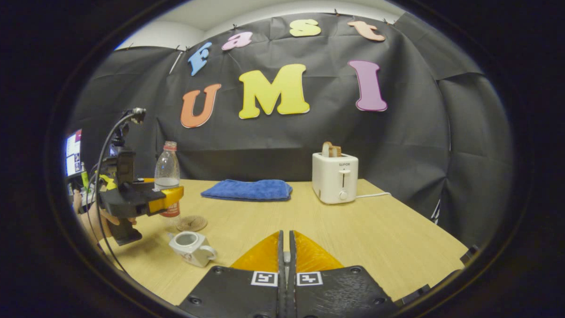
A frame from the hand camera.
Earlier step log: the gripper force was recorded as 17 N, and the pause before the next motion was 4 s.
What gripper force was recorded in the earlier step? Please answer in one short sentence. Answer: The recorded gripper force was 17 N.
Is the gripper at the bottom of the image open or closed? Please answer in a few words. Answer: Nearly or fully closed.
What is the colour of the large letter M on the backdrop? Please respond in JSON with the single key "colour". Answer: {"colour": "yellow"}
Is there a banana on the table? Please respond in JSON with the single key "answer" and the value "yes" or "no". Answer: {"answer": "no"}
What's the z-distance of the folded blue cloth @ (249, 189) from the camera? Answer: 60.1 cm from the camera.
